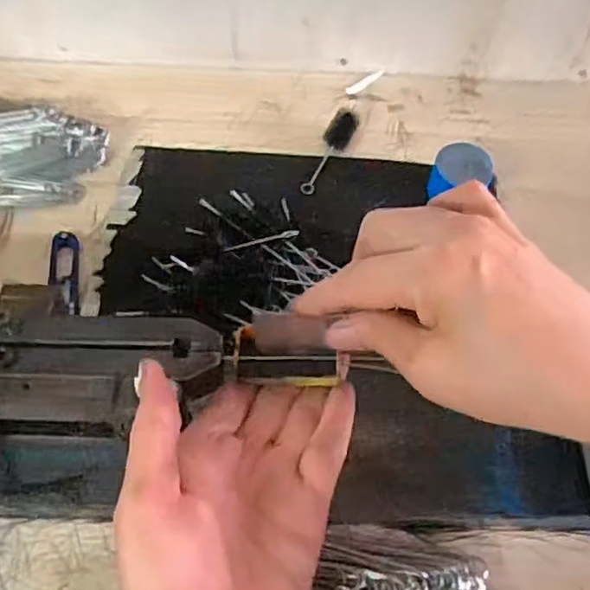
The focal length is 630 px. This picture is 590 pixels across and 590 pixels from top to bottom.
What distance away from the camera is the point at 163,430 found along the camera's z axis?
24.7 cm

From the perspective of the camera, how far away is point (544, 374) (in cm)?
22.1

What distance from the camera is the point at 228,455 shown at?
27.6 centimetres

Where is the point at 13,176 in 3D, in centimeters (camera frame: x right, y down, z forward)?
(-24.0, -10.1, 53.7)

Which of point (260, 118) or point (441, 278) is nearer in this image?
point (441, 278)

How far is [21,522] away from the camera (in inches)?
16.28

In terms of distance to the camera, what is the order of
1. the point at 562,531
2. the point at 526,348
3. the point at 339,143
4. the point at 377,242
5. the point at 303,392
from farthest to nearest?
the point at 339,143, the point at 562,531, the point at 303,392, the point at 377,242, the point at 526,348

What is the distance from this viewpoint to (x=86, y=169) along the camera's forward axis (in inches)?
21.78

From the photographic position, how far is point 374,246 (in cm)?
26.8

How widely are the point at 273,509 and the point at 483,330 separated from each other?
0.12 meters

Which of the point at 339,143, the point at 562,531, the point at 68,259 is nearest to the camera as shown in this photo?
the point at 562,531

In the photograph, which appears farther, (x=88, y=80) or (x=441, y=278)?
(x=88, y=80)

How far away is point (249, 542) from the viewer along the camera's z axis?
25.7cm

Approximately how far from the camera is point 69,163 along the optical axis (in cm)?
54.9

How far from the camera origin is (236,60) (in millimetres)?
626

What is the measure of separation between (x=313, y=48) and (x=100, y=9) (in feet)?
0.67

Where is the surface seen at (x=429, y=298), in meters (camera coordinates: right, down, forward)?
(0.048, 0.001, 0.226)

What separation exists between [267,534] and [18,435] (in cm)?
20.9

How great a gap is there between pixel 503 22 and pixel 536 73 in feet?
0.23

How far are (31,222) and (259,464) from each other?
35.1 centimetres

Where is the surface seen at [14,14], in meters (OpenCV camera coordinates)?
(-0.259, -0.259, 0.582)

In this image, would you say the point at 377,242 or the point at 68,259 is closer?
the point at 377,242

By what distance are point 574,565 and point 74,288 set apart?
0.41 metres
